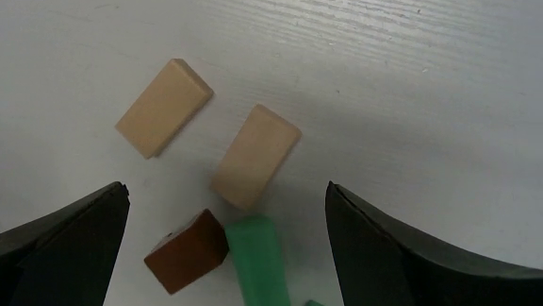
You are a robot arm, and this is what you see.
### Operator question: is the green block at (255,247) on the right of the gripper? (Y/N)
Y

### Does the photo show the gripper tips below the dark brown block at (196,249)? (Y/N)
N

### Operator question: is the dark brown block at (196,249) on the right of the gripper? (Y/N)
N

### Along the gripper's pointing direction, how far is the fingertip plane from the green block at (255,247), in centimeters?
1.3 cm

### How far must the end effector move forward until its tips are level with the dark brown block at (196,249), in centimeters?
1.4 cm

